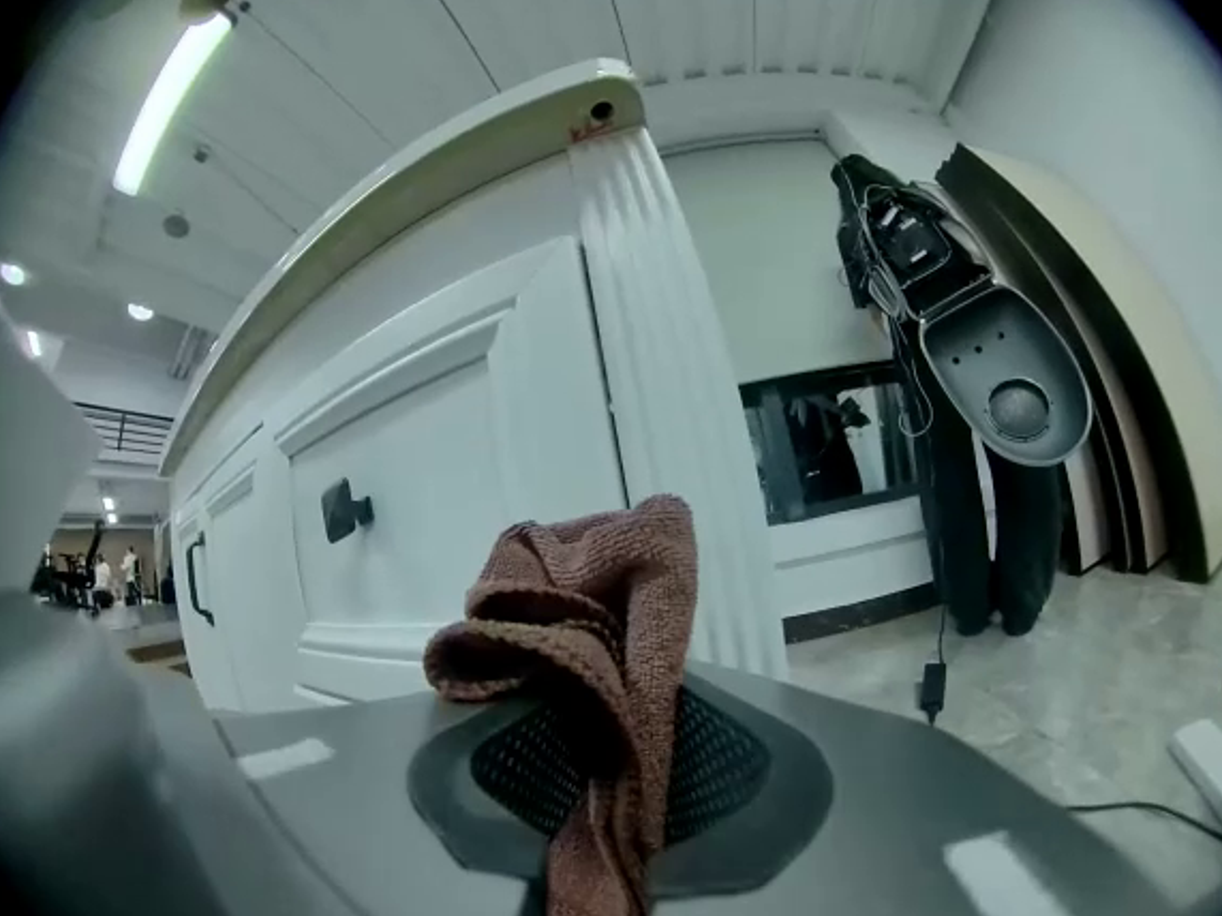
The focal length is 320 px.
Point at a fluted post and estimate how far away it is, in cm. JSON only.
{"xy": [673, 388], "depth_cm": 12.2}
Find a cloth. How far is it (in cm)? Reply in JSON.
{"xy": [587, 666], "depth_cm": 7.0}
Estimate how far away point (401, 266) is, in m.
0.158
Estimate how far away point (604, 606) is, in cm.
8.4
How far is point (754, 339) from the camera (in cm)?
127.7
